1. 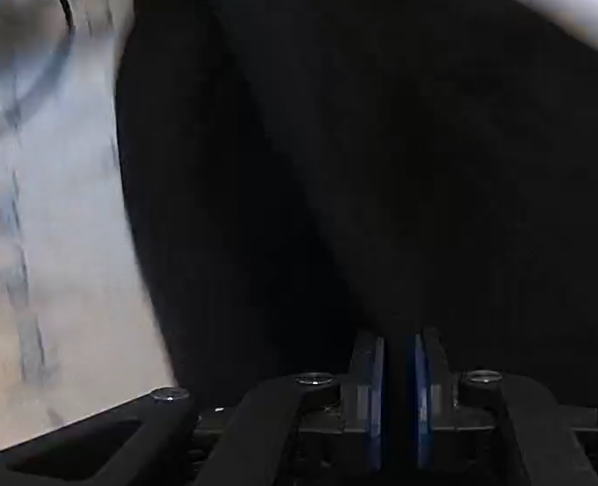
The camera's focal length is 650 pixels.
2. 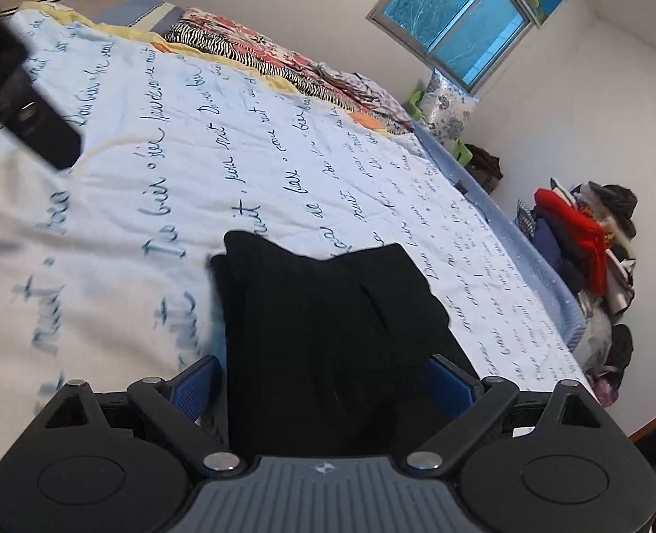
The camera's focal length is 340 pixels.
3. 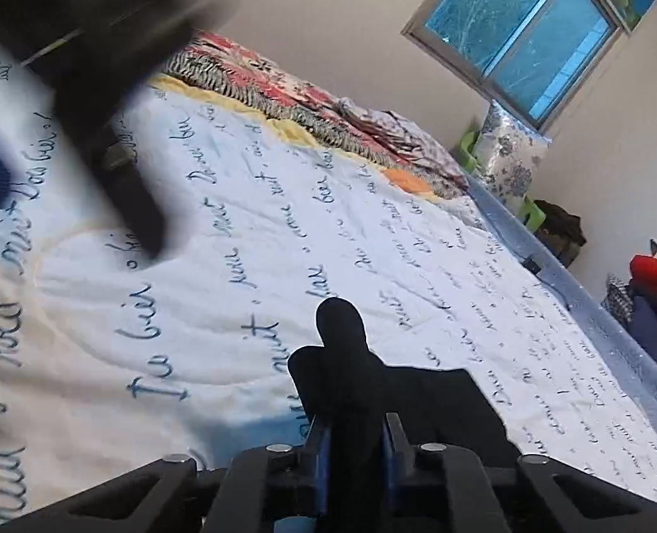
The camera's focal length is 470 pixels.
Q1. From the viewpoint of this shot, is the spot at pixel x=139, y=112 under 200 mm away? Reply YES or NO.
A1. NO

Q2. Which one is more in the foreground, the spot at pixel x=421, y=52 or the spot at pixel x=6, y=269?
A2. Pretty sure it's the spot at pixel x=6, y=269.

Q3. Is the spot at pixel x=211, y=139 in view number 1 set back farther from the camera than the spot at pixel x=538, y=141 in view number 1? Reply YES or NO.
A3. YES

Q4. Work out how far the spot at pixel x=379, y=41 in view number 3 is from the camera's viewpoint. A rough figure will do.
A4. It's roughly 2013 mm from the lens.

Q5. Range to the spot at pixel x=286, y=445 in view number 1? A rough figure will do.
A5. I'd say 81 mm.

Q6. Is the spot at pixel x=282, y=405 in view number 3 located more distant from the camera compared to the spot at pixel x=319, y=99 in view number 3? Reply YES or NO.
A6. NO

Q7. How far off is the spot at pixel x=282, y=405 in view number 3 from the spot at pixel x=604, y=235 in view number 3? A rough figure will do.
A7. Best guess: 2905 mm.

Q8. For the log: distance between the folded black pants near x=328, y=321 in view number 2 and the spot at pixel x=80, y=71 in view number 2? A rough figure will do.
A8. My estimate is 330 mm.

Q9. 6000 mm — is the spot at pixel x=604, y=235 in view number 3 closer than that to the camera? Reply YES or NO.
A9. YES

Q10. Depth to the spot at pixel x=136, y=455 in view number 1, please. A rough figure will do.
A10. Close to 76 mm.

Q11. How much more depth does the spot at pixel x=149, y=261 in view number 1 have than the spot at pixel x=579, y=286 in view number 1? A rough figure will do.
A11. My estimate is 63 mm.

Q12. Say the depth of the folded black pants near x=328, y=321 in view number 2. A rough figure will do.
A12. 180 mm.

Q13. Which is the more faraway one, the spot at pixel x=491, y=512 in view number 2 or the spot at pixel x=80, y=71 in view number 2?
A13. The spot at pixel x=80, y=71 in view number 2, by depth.

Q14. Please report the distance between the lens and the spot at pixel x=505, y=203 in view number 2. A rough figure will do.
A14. Close to 2568 mm.

